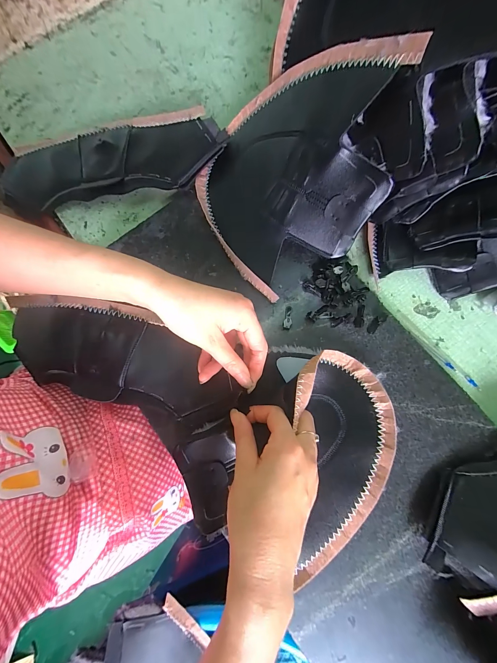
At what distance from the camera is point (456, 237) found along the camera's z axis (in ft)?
0.969

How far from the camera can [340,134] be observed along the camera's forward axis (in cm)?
25.7

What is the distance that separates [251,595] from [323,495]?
0.435 feet

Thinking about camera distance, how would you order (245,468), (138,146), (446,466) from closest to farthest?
1. (245,468)
2. (446,466)
3. (138,146)

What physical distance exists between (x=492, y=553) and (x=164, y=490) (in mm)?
338

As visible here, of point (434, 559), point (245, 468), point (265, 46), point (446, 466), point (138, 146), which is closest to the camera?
point (245, 468)

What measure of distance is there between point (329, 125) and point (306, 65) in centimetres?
7.1

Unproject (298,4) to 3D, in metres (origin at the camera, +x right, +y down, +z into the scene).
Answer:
(0.050, -0.328, 0.277)

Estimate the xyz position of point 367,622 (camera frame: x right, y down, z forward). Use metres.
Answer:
(0.114, 0.279, 0.251)

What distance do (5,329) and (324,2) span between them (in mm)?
1359

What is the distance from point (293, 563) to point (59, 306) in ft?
1.147

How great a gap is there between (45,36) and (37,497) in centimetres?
68.6

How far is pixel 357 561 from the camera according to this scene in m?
0.264

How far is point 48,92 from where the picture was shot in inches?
16.87

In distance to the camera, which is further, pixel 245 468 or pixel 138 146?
pixel 138 146

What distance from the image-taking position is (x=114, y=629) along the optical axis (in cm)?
33.9

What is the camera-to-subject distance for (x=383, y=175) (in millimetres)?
255

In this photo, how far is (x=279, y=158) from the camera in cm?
30.3

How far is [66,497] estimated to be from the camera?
26.3 centimetres

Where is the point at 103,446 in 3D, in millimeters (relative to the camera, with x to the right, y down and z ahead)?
(-174, 139, 316)

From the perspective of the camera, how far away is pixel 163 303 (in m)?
0.228

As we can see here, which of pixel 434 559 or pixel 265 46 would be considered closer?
pixel 434 559

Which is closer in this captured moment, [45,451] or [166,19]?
[45,451]
